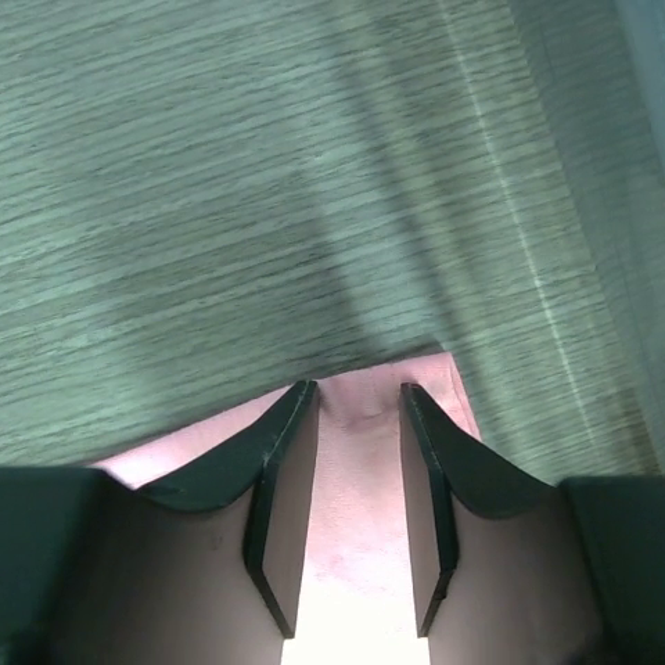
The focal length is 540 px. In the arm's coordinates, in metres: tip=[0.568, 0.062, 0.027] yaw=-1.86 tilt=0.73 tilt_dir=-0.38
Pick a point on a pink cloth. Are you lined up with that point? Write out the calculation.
Pink cloth: at (355, 606)
Spot straight below the gripper: (353, 392)
Offset right in the image ≈ 0.001 m
Offset up in the image ≈ -0.071 m
Image right, in the arm's axes = (cos(yaw), sin(yaw)) = (cos(-1.86), sin(-1.86)) = (-0.285, -0.958)
Image up, in the arm's axes = (-sin(yaw), cos(yaw)) = (0.958, -0.285)
Move = offset right · image right + offset up · image up = 0.001 · (-0.285, -0.958) + (-0.071) · (0.958, -0.285) = (-0.068, 0.019) m
Target = tip + move = (0.568, 0.062) + (-0.068, 0.019) = (0.500, 0.081) m
Length of the move = √((-0.068)² + 0.019²) = 0.071 m
Lined up (within 0.02 m)? 0.071 ≥ 0.02, so no
